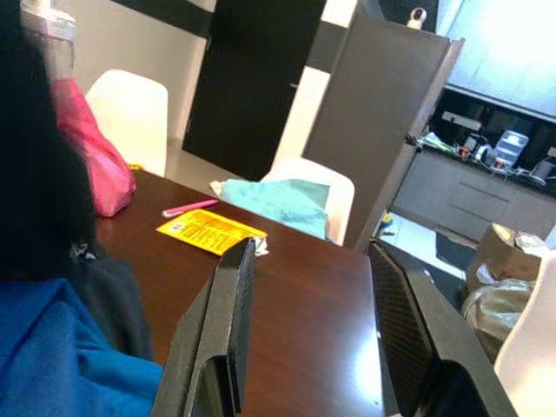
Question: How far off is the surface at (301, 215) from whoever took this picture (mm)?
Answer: Approximately 867 millimeters

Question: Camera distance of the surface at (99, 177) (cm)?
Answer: Approximately 47.0 centimeters

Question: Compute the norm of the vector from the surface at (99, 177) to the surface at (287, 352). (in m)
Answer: Approximately 0.333 meters

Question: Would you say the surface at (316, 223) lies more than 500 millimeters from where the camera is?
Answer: Yep

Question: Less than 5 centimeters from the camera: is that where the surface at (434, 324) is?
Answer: Nope

